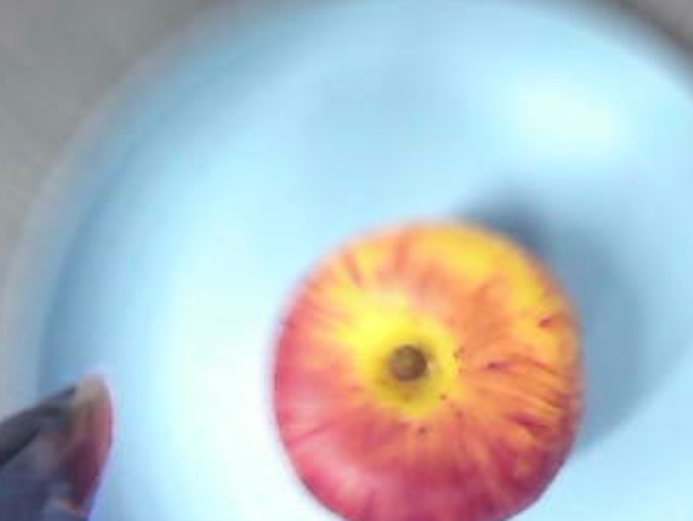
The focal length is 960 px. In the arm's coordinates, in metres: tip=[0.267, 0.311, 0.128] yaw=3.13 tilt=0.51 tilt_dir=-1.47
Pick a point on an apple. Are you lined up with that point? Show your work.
Apple: pixel (425, 389)
Going straight down, the gripper lands at: (472, 377)
Offset right in the picture ≈ -0.007 m
Offset up in the picture ≈ 0.000 m
Picture right, in the arm's axes = (cos(yaw), sin(yaw)) = (cos(3.13), sin(3.13)) = (-1.000, 0.012)
Picture up, in the arm's axes = (-sin(yaw), cos(yaw)) = (-0.012, -1.000)
Move = offset right · picture right + offset up · picture up = -0.007 · (-1.000, 0.012) + 0.000 · (-0.012, -1.000) = (0.007, 0.000) m
New position = tip + move = (0.267, 0.311) + (0.007, 0.000) = (0.274, 0.311) m
Distance to move = √(0.007² + 0.000²) = 0.007 m
Lined up (within 0.02 m)? 0.007 < 0.02, so yes
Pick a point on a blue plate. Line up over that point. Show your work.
Blue plate: pixel (335, 107)
Going straight down, the gripper lands at: (472, 377)
Offset right in the picture ≈ -0.036 m
Offset up in the picture ≈ 0.070 m
Picture right, in the arm's axes = (cos(yaw), sin(yaw)) = (cos(3.13), sin(3.13)) = (-1.000, 0.012)
Picture up, in the arm's axes = (-sin(yaw), cos(yaw)) = (-0.012, -1.000)
Move = offset right · picture right + offset up · picture up = -0.036 · (-1.000, 0.012) + 0.070 · (-0.012, -1.000) = (0.035, -0.070) m
New position = tip + move = (0.267, 0.311) + (0.035, -0.070) = (0.302, 0.241) m
Distance to move = √(0.035² + (-0.070)²) = 0.078 m
Lined up before moving (within 0.02 m)? 0.078 ≥ 0.02, so no
